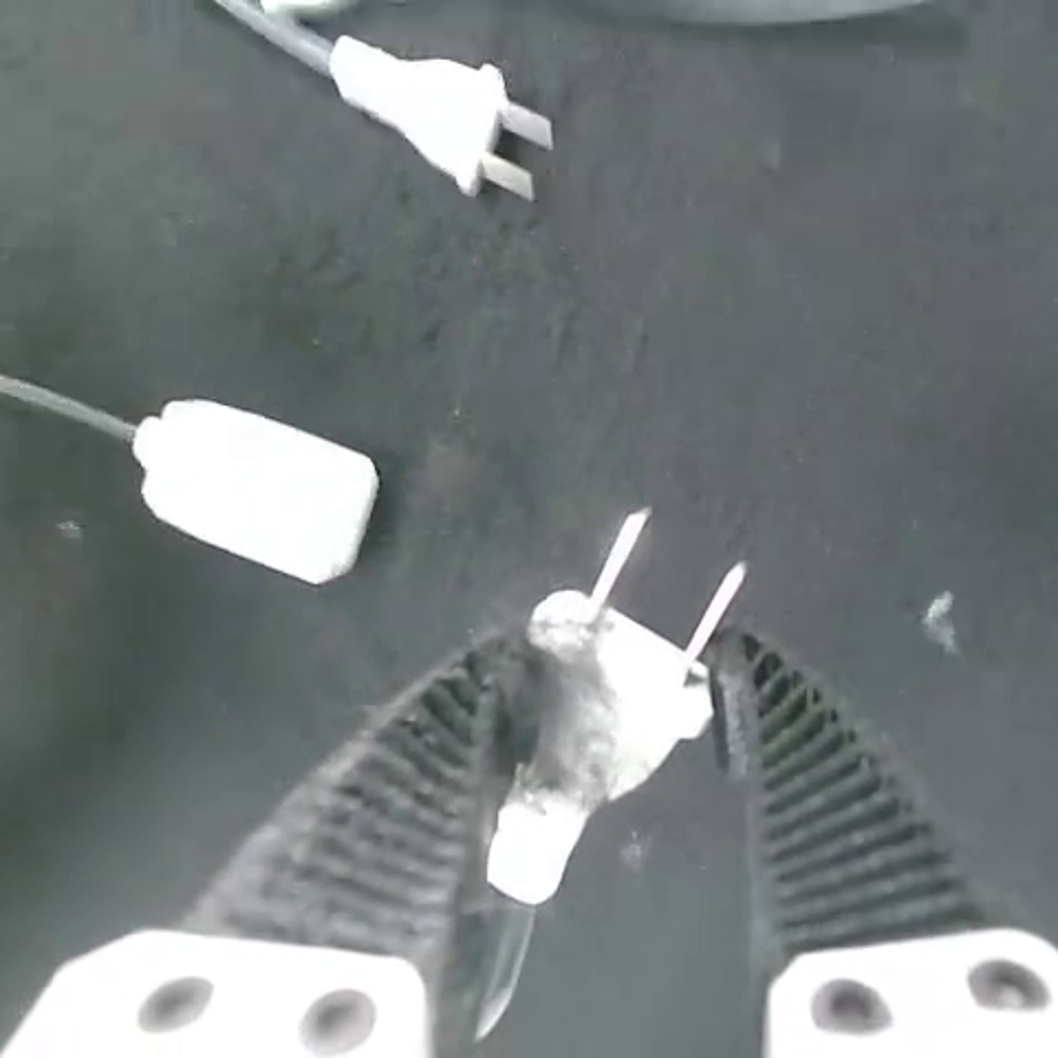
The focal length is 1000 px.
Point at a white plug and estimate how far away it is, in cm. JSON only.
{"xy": [450, 109], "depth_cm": 23.9}
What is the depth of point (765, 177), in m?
0.255
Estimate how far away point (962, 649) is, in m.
0.272
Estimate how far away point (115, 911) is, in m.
0.277
